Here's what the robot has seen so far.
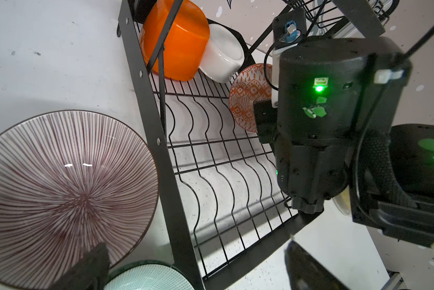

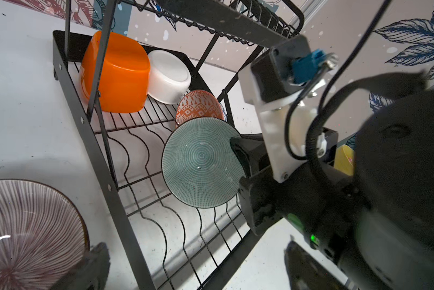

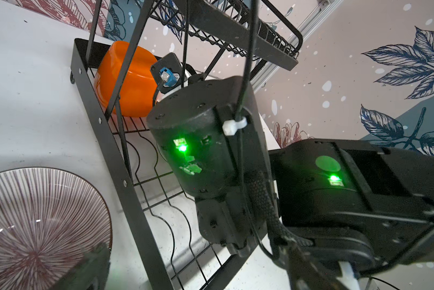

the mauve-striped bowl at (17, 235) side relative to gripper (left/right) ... left
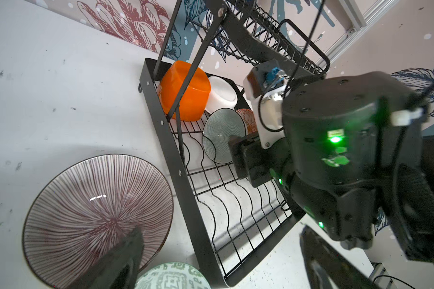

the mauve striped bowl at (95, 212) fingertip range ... 6.6 inches
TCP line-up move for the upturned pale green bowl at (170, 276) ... 2.3 inches left, then 5.3 inches down
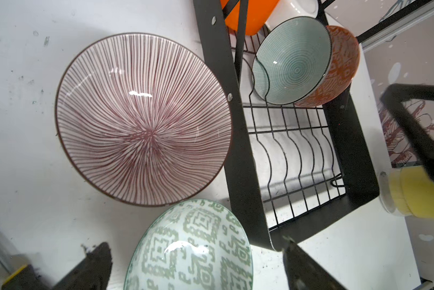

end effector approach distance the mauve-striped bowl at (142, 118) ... 3.8 inches
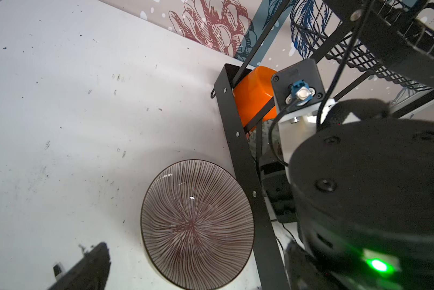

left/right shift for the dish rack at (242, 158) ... 3.1 inches right
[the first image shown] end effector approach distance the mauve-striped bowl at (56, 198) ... 2.4 inches
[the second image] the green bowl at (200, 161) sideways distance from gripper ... 0.3 inches right
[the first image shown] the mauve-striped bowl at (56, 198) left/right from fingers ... 4.6 inches left
